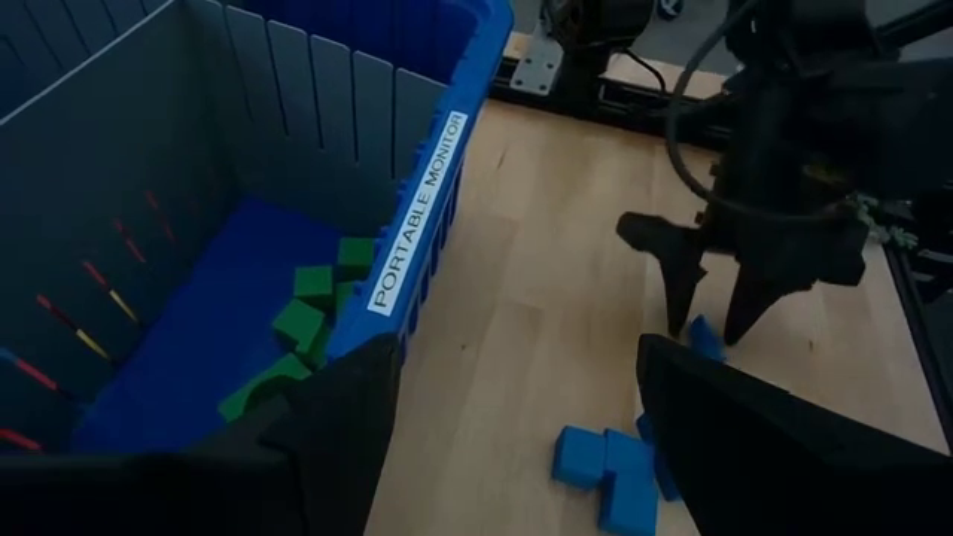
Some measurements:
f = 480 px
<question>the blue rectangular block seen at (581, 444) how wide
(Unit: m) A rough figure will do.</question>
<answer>0.03 meters</answer>
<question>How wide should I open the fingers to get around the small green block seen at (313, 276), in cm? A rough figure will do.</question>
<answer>3 centimeters</answer>
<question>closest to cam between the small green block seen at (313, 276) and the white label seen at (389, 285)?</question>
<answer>the white label</answer>
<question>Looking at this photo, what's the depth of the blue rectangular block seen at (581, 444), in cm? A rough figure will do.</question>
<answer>33 centimeters</answer>
